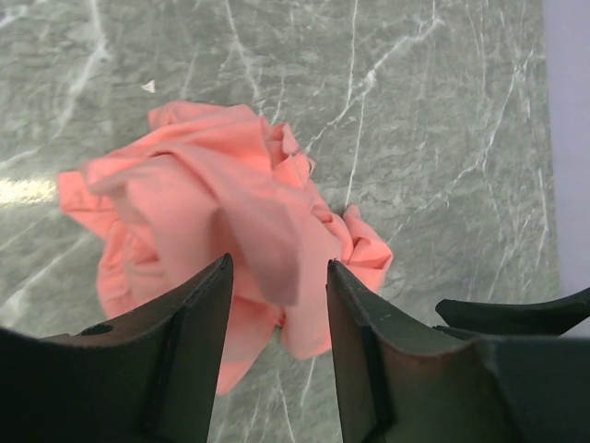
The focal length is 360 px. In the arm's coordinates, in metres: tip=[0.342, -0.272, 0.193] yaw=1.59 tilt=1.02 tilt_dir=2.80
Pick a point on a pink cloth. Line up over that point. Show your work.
Pink cloth: at (216, 184)
Spot straight below the gripper: (242, 260)
Gap right in the image ≈ -0.011 m
Gap up in the image ≈ 0.040 m
Image right, in the arm's axes = (cos(yaw), sin(yaw)) = (cos(1.59), sin(1.59)) = (-0.019, 1.000)
Image up, in the arm's axes = (-sin(yaw), cos(yaw)) = (-1.000, -0.019)
Move = gap right · image right + gap up · image up = -0.011 · (-0.019, 1.000) + 0.040 · (-1.000, -0.019) = (-0.040, -0.012) m
Goal = tip + move = (0.342, -0.272) + (-0.040, -0.012) = (0.302, -0.284) m
Distance to move = √((-0.040)² + (-0.012)²) = 0.042 m
Lined up before moving (within 0.02 m)? 0.042 ≥ 0.02, so no
